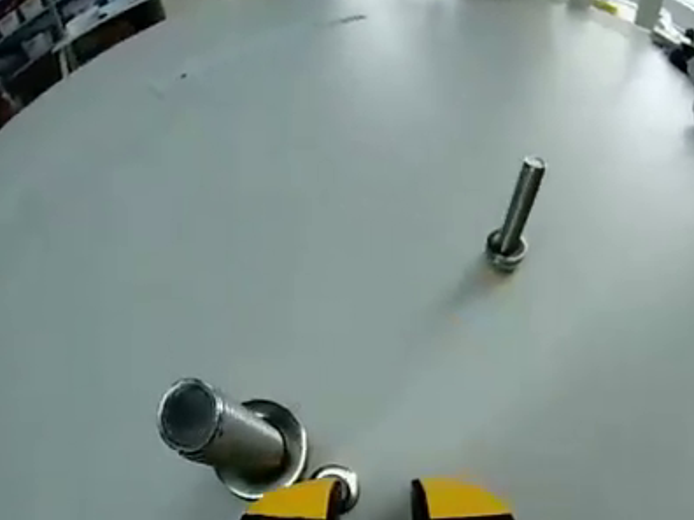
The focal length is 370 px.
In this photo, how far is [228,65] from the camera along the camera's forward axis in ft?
1.208

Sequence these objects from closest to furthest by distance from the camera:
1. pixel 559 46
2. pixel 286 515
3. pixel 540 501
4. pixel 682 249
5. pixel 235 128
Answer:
pixel 286 515 → pixel 540 501 → pixel 682 249 → pixel 235 128 → pixel 559 46

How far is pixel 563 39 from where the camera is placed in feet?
1.315

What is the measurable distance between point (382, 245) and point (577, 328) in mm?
102

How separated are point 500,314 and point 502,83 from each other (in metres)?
0.242

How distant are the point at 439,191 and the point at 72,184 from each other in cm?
31.5

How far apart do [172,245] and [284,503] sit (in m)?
0.162

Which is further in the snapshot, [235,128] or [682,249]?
[235,128]

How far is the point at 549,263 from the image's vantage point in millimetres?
167

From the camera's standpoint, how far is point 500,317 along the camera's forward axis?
152mm

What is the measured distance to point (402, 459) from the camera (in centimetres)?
12.1

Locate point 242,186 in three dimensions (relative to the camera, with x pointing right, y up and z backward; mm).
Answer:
(-65, 47, -222)

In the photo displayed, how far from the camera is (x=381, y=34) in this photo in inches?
15.11

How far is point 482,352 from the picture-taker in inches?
5.65

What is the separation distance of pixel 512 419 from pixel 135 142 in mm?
351

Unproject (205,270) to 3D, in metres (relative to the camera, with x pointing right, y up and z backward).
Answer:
(-0.074, -0.004, -0.185)

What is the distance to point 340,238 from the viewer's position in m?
0.187

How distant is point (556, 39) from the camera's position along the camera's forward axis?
1.300ft

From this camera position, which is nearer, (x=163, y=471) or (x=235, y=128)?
(x=163, y=471)

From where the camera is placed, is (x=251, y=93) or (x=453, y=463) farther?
(x=251, y=93)

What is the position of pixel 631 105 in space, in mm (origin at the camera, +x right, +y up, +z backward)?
(288, 177, -279)

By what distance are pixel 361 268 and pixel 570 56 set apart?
41.6 cm

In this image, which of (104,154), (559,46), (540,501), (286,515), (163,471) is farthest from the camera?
(559,46)
